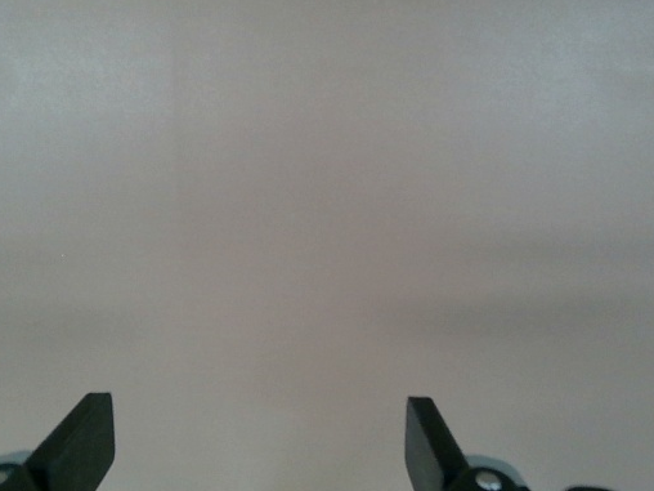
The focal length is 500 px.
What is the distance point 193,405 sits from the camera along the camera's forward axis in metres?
0.614

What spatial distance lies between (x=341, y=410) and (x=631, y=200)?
415 mm

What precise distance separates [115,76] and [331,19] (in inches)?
9.58

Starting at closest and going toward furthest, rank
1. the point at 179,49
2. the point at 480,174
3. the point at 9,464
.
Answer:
the point at 9,464, the point at 179,49, the point at 480,174

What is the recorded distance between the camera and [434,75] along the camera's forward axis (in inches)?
21.18

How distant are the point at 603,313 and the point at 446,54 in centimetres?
35.3

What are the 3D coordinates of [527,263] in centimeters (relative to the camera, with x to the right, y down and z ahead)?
(23.0, 2.0, 58.9)

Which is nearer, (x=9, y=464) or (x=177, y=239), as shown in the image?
(x=9, y=464)

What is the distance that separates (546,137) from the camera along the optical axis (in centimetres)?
55.7

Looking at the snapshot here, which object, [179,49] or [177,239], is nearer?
[179,49]

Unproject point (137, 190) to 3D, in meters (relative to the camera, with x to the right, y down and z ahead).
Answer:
(-0.217, -0.063, 0.553)

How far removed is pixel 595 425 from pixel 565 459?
56mm

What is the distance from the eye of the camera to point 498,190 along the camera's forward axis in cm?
56.8

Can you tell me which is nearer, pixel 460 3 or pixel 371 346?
pixel 460 3

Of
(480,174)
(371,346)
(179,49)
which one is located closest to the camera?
(179,49)

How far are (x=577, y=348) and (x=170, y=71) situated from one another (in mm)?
570

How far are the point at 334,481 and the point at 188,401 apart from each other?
211 mm

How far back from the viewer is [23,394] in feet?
1.978

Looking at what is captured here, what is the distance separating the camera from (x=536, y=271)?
591 mm

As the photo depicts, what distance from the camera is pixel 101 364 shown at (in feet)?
1.961

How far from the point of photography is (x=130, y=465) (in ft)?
2.065

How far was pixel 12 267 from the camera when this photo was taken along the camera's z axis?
567mm

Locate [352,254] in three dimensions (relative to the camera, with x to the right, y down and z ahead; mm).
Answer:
(28, 10, 579)
